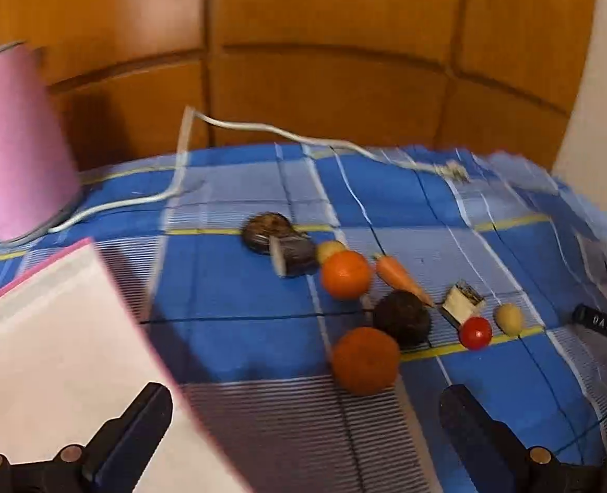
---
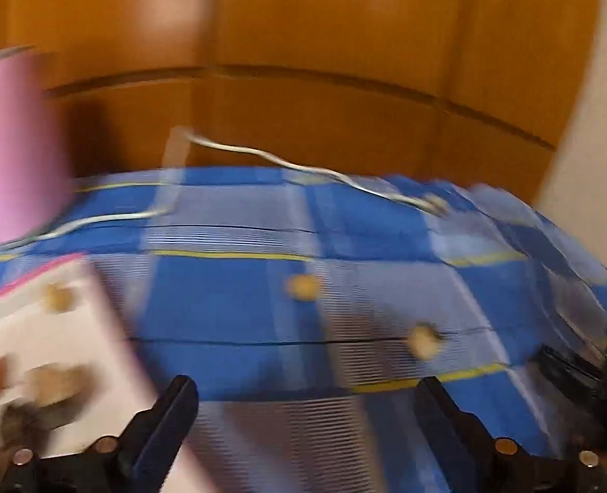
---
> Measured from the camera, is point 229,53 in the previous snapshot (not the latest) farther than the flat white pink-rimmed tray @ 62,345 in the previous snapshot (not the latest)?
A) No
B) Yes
B
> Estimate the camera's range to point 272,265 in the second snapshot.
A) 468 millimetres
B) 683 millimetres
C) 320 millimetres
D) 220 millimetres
C
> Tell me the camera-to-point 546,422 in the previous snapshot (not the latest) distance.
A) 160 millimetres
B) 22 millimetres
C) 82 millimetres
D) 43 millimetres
A
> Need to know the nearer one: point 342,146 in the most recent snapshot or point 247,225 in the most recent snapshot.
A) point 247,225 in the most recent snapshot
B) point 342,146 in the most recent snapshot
A
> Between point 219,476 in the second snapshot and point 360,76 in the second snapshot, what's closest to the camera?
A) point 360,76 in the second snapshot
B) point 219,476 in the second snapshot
B
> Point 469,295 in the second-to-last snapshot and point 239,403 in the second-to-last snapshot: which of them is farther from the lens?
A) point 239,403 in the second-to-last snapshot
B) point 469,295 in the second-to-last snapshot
B
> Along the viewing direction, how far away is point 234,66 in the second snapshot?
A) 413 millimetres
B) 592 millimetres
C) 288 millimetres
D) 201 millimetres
A
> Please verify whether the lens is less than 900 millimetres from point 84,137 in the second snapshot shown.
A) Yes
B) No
A
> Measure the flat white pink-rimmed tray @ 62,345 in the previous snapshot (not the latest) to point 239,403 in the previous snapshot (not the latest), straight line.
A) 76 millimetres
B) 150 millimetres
B
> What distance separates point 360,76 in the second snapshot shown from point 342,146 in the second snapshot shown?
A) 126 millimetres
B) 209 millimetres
A
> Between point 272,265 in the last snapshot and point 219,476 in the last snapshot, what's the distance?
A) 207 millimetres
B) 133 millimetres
A
